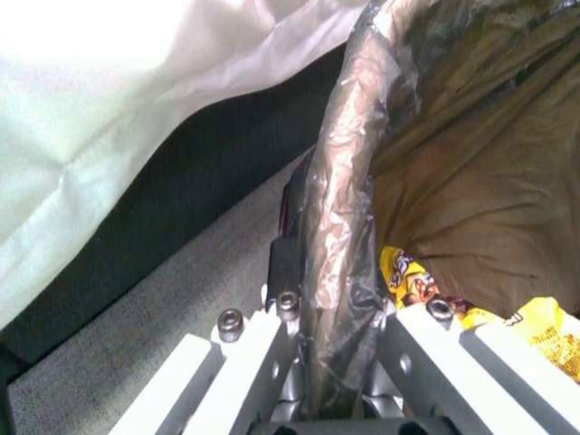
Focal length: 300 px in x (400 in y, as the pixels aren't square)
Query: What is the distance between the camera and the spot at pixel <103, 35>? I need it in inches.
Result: 3.5 inches
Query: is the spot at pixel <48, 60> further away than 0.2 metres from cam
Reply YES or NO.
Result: NO
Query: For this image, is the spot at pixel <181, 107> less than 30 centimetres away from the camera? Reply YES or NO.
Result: YES
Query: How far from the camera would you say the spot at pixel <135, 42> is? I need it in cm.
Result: 9.5 centimetres
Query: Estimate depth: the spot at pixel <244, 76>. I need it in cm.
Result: 15.6 centimetres
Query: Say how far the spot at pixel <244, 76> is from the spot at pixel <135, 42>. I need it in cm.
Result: 6.8 centimetres
